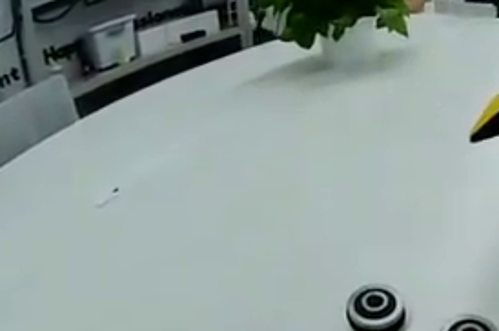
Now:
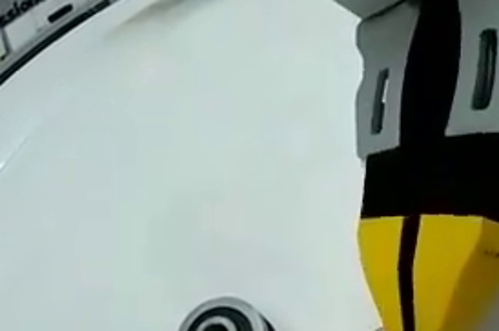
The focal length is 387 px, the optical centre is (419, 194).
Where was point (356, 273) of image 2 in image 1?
[454, 289]
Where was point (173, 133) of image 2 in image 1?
[338, 184]
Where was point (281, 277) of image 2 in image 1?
[410, 283]
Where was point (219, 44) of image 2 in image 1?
[367, 122]
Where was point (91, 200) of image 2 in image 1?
[271, 213]
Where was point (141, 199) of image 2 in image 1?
[315, 221]
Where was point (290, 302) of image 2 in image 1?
[414, 296]
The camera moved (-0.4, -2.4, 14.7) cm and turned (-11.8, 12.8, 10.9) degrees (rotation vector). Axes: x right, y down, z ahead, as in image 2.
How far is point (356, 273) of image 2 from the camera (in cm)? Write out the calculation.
Same point in image 1: (454, 289)
Lens distortion: small
With the camera's turn undone = (454, 289) rotated by (11.8, -12.8, -10.9) degrees = (377, 208)
Disparity in y = 208 - 273 = -65 px
Pixels from centre = 208 - 194 = 14 px
Depth = (focal length * move down - pixels from centre * move ahead) / disparity = (387 * (-2.4) - 14 * 14.7) / (-65) = (-928.8 - 205.8) / (-65) = -1134.6 / (-65) = 17.5 cm
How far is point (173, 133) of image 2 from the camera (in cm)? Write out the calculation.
Same point in image 1: (338, 184)
Lens distortion: too large to triangulate
Depth by eye ~ 26.5 cm
